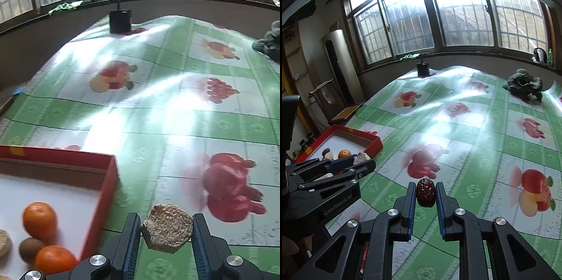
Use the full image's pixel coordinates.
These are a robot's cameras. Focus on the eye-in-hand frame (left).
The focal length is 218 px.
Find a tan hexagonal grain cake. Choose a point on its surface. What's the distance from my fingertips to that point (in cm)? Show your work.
Where the fingertips would meet: pixel (164, 225), depth: about 13.1 cm
Tan hexagonal grain cake: pixel (167, 228), depth: about 11.0 cm
Forward = object depth - fingertip depth = 11.0 - 13.1 = -2.1 cm
Right of the fingertips: about 0.2 cm
Down from the fingertips: about -0.4 cm
Straight-line distance = sqrt(forward^2 + right^2 + down^2) = sqrt((-2.1)^2 + 0.2^2 + (-0.4)^2) = 2.1 cm
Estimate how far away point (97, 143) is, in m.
0.27
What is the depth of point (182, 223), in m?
0.11
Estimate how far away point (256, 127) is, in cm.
27.6
